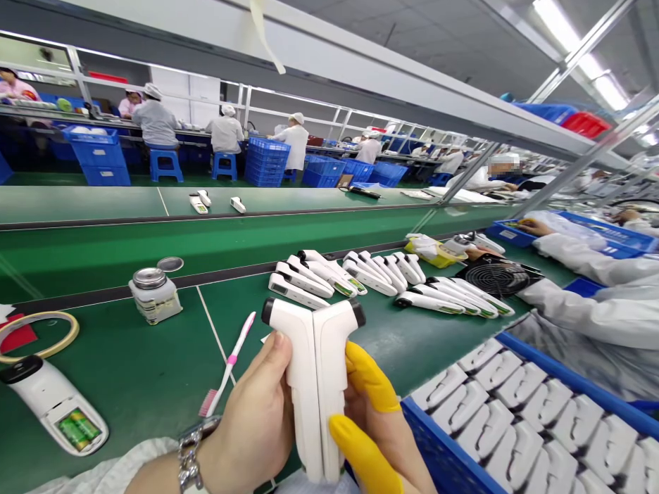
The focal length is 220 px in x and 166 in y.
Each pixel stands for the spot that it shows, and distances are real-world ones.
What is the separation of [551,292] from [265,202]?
3.212ft

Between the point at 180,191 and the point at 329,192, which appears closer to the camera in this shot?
the point at 180,191

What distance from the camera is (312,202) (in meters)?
1.173

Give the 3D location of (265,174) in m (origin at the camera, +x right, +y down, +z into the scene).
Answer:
(-0.916, -1.410, 3.101)

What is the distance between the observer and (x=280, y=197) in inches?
42.90

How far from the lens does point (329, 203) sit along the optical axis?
1.220 m

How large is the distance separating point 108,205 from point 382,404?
880mm

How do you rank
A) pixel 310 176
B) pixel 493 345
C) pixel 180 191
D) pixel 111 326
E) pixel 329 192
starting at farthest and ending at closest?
pixel 310 176 → pixel 329 192 → pixel 180 191 → pixel 493 345 → pixel 111 326

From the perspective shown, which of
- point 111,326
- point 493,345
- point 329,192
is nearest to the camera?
point 111,326

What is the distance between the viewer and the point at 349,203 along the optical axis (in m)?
1.313

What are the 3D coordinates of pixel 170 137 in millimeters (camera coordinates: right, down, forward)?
(-1848, -1731, 2239)

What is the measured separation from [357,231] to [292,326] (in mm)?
1230

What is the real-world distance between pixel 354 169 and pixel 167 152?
9.891 feet

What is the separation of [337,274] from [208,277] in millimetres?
289

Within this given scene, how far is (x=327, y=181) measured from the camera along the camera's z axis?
3928mm

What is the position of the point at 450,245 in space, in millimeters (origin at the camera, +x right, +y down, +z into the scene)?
(336, -5, 749)

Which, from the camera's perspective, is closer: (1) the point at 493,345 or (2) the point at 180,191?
(1) the point at 493,345

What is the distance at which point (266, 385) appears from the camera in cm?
13.7

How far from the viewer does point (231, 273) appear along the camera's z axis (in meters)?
0.439

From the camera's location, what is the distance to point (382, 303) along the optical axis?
543 mm

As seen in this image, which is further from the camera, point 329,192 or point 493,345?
point 329,192

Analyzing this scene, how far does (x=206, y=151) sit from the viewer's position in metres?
3.272

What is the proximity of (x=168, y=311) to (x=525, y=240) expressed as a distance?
140.1 centimetres
